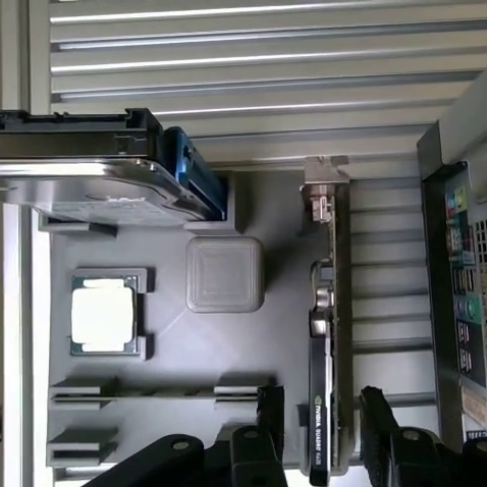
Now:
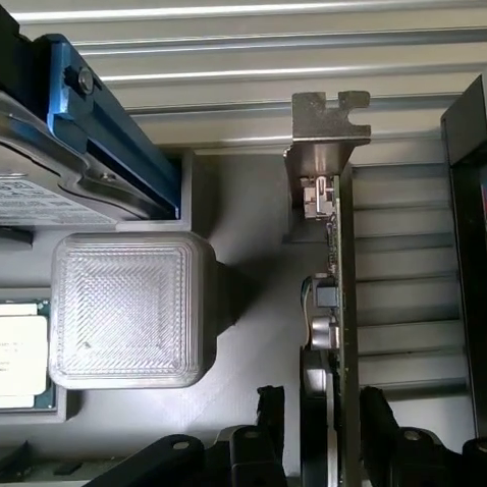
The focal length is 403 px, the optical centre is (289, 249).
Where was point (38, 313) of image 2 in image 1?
[124, 286]
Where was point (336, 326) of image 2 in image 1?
[332, 292]
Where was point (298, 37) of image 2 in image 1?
[310, 79]
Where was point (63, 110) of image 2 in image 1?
[184, 170]
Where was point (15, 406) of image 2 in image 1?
[111, 350]
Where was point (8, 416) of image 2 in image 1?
[106, 357]
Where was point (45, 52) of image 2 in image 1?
[173, 139]
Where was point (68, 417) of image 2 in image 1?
[147, 358]
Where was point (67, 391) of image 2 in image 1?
[147, 340]
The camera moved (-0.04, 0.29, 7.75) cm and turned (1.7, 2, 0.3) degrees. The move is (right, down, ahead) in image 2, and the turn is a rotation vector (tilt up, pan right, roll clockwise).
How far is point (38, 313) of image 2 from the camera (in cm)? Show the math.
Same point in image 1: (124, 286)
Lens distortion: small
Without the rotation = (124, 286) rotated by (-1.7, -2, -0.3) degrees = (107, 300)
Disparity in x = 107 - 38 = 69 px
Pixels from centre = 107 - 289 = -182 px
Depth = (focal length * move right - pixels from centre * move ahead) / disparity = (403 * (-0.04) - (-182) * 7.75) / 69 = (-16.12 - (-1410.5)) / 69 = 1394.38 / 69 = 20.2 cm
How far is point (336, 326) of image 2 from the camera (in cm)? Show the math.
Same point in image 1: (332, 292)
Lens distortion: small
Without the rotation = (332, 292) rotated by (-1.7, -2, -0.3) degrees = (318, 304)
Disparity in y = 304 - 326 = -22 px
Pixels from centre = 304 - 249 = 55 px
Depth = (focal length * move down - pixels from centre * move ahead) / disparity = (403 * 0.29 - 55 * 7.75) / (-22) = (116.87 - 426.25) / (-22) = -309.38 / (-22) = 14.1 cm
